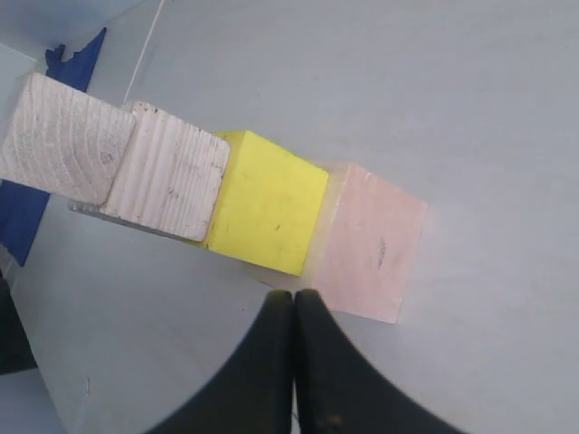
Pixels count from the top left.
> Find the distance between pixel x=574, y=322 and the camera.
21.4 cm
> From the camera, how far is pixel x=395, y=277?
27.3 cm
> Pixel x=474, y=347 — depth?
24.4 cm
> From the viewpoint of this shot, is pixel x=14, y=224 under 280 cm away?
Yes
